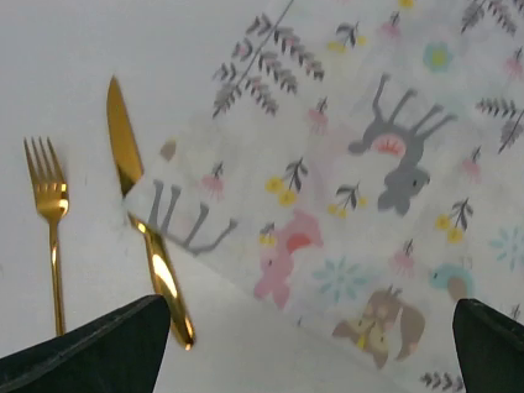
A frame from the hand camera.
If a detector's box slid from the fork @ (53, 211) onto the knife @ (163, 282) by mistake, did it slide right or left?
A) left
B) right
B) right
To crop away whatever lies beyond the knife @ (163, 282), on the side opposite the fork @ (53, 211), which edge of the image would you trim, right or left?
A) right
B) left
A) right
